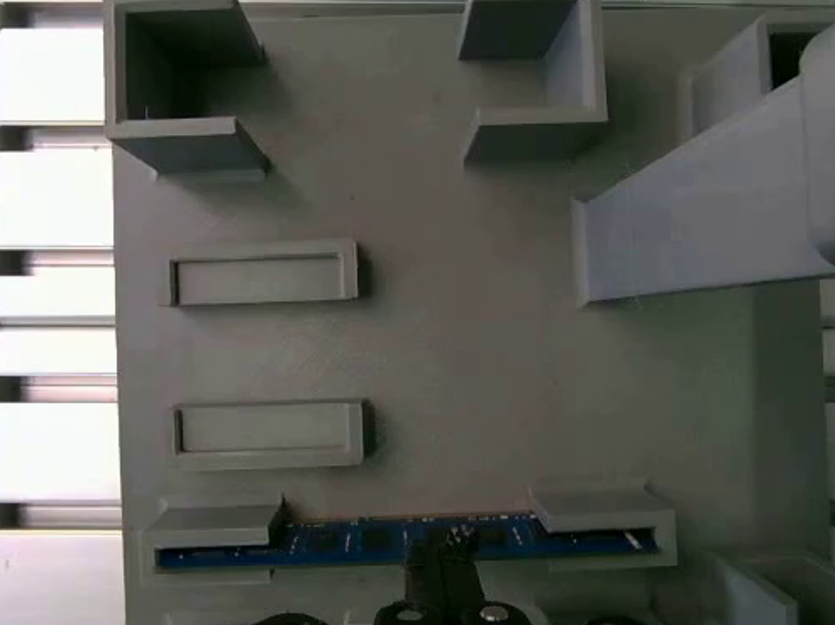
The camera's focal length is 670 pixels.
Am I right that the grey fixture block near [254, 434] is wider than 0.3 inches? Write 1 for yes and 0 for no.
1

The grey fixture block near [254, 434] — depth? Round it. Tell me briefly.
Close to 8 inches.

